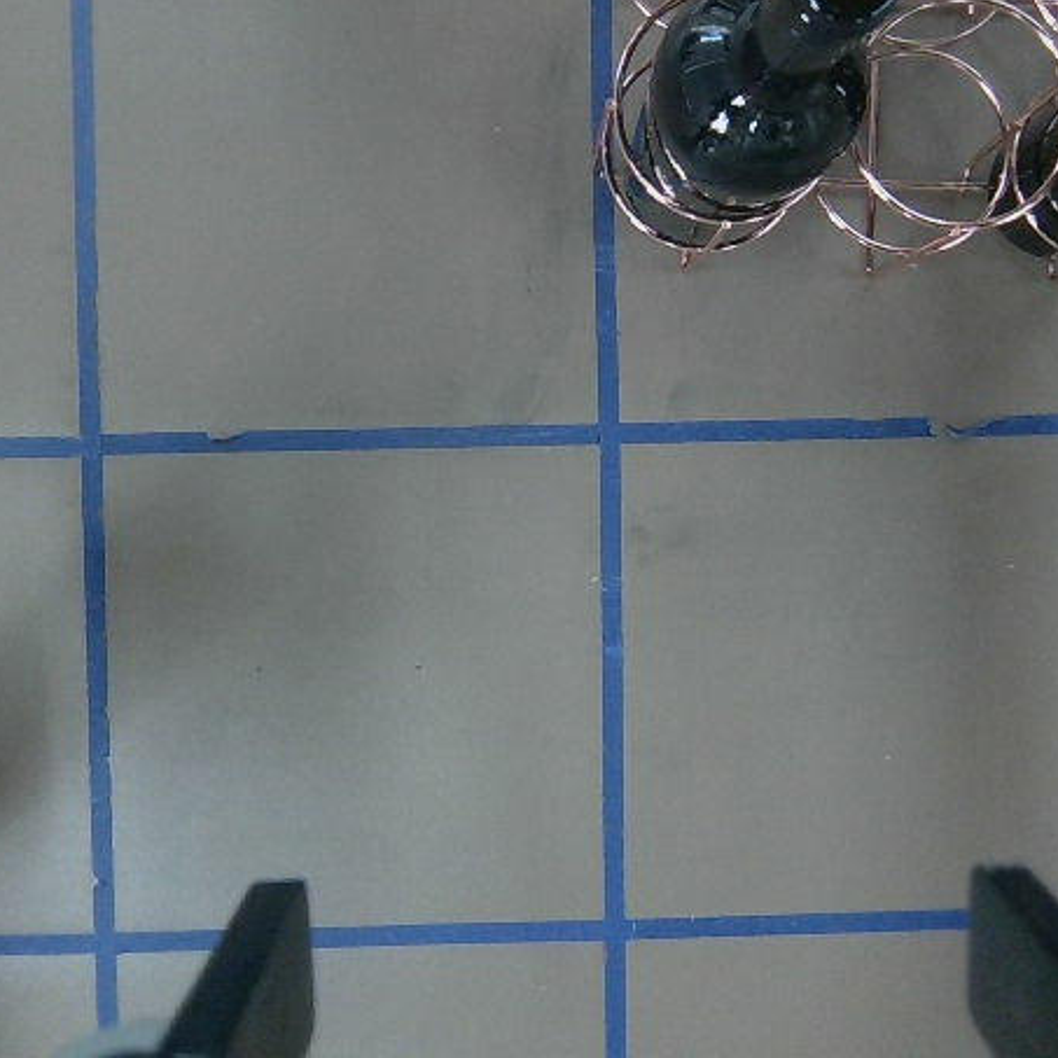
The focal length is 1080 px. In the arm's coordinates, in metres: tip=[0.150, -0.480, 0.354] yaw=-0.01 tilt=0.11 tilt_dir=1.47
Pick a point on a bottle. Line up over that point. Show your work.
Bottle: pixel (757, 99)
Spot straight below the gripper: (573, 634)
Offset right in the image ≈ 0.054 m
Offset up in the image ≈ 0.183 m
Image right, in the arm's axes = (cos(yaw), sin(yaw)) = (cos(-0.01), sin(-0.01)) = (1.000, -0.010)
Image up, in the arm's axes = (-sin(yaw), cos(yaw)) = (0.010, 1.000)
Move = offset right * image right + offset up * image up = 0.054 * (1.000, -0.010) + 0.183 * (0.010, 1.000) = (0.056, 0.182) m
Target = tip + move = (0.150, -0.480) + (0.056, 0.182) = (0.206, -0.298) m
Length of the move = sqrt(0.056^2 + 0.182^2) = 0.190 m
Lined up already (within 0.02 m)? 0.190 >= 0.02, so no
